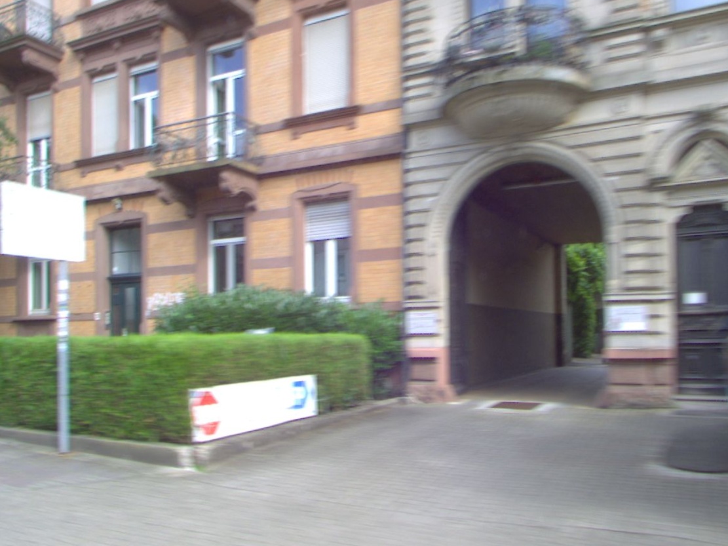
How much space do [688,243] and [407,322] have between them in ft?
15.6

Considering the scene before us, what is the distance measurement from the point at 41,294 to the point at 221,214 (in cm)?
677

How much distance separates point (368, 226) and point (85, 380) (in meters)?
6.26

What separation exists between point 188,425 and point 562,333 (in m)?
18.2

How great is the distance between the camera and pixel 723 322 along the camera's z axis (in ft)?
32.0

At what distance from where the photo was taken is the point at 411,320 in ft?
38.2

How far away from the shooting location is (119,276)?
15.7m

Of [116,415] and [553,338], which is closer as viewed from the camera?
[116,415]

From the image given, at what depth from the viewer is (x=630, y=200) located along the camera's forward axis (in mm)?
10099

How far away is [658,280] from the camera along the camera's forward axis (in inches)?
391

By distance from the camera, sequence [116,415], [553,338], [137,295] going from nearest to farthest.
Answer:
1. [116,415]
2. [137,295]
3. [553,338]

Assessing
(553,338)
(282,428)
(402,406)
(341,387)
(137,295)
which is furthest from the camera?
(553,338)

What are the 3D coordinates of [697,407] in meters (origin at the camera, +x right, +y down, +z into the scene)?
(4.98, 1.93, 9.45)

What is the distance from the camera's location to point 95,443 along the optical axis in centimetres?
741

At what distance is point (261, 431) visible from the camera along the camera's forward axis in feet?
25.5

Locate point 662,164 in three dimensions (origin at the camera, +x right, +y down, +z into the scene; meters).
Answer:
(4.64, -1.60, 10.08)

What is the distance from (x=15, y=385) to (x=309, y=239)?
637 cm

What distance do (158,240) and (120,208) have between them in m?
1.43

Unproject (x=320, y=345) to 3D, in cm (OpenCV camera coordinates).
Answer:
(-62, 99, 913)

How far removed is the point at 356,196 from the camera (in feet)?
41.2

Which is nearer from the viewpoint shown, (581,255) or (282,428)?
(282,428)

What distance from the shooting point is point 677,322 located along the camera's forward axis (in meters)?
10.1

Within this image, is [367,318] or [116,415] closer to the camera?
[116,415]
